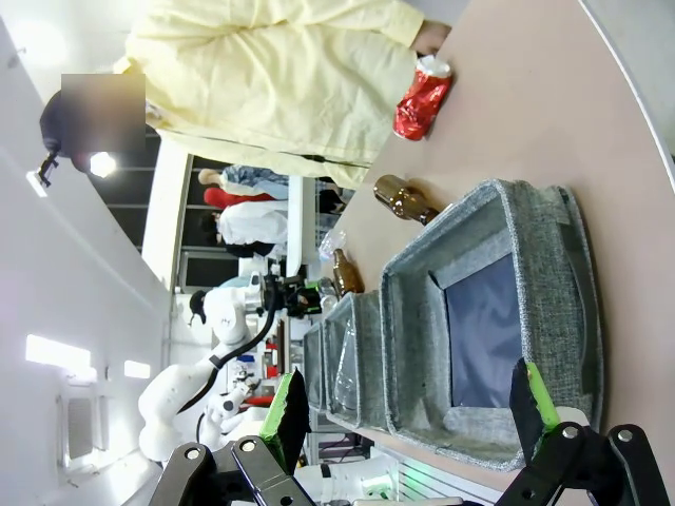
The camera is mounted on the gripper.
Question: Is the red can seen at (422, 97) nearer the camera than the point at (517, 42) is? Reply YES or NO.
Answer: NO.

